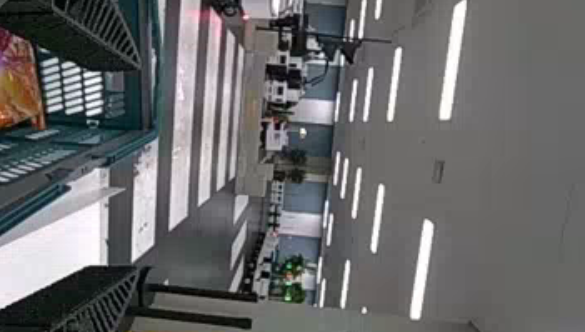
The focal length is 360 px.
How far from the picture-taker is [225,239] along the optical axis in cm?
614.9

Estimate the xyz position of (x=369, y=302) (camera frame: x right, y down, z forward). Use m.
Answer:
(1.353, 2.443, 6.504)

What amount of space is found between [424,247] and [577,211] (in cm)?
222.9

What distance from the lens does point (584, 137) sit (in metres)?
2.15

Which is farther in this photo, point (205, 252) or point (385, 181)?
point (385, 181)

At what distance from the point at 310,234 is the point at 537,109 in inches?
470.65

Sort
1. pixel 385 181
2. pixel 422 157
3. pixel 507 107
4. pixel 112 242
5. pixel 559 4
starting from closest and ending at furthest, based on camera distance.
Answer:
1. pixel 112 242
2. pixel 559 4
3. pixel 507 107
4. pixel 422 157
5. pixel 385 181

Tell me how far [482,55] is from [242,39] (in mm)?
3710

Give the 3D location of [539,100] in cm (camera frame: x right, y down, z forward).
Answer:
(169.4, -44.9, 257.8)

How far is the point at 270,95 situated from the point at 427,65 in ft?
15.65

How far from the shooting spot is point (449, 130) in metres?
3.98

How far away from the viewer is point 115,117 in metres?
0.43

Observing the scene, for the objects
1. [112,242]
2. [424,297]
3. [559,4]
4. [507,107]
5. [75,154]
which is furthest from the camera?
[424,297]

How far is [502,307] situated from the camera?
2.71 meters

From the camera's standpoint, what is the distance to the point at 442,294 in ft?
12.08

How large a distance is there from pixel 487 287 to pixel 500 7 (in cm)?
236.5

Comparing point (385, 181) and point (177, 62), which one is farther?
point (385, 181)

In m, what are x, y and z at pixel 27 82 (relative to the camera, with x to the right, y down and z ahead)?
(-0.277, -0.087, 0.359)

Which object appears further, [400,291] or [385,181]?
[385,181]

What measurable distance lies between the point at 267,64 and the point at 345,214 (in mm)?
4431

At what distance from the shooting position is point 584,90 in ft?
7.20

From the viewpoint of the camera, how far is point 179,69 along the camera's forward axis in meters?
3.05

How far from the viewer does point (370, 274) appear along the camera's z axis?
21.582 ft
